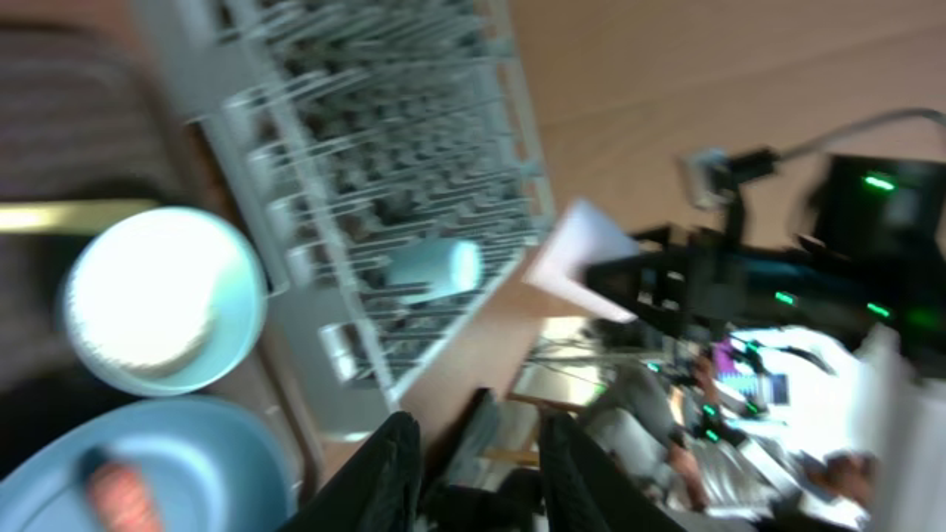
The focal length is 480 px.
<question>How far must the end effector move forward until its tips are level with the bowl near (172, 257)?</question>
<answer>Approx. 23.9cm.</answer>
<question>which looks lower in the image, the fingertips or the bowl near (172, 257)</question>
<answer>In the image, the fingertips appear lower than the bowl near (172, 257).</answer>
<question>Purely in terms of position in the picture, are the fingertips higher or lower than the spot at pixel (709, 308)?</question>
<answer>In the picture, the fingertips appear lower than the spot at pixel (709, 308).</answer>
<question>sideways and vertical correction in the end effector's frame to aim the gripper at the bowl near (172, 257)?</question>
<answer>Go 21.8cm to the left and 7.2cm down.</answer>
